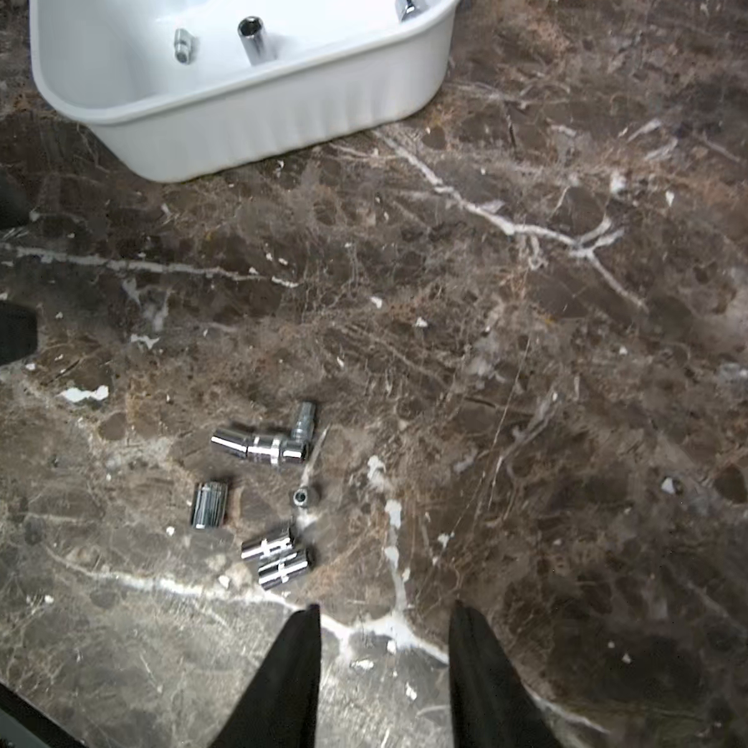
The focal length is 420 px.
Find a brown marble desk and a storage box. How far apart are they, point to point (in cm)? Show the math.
Brown marble desk: pixel (630, 388), depth ≈ 22.4 cm
Storage box: pixel (240, 128), depth ≈ 24.1 cm
Offset across the image ≈ 25.5 cm
Depth offset = 24.1 - 22.4 = 1.7 cm
Straight-line distance = √(offset across the image² + depth offset²) = √(25.5² + 1.7²) = 25.6 cm
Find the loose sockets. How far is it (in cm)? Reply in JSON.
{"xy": [270, 450], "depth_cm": 21.9}
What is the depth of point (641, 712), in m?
0.188
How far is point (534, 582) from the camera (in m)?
0.205
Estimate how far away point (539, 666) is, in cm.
19.6
